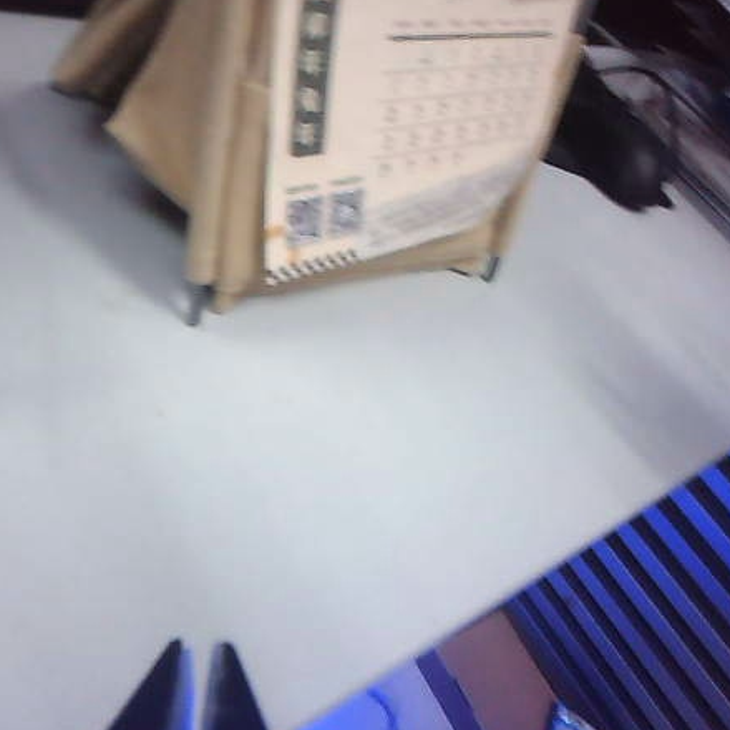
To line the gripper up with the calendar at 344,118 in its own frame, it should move 3.1 cm to the right and 2.4 cm up.
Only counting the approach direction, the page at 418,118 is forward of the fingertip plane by 23.0 cm.
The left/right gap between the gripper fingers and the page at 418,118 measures 6.2 cm to the right.
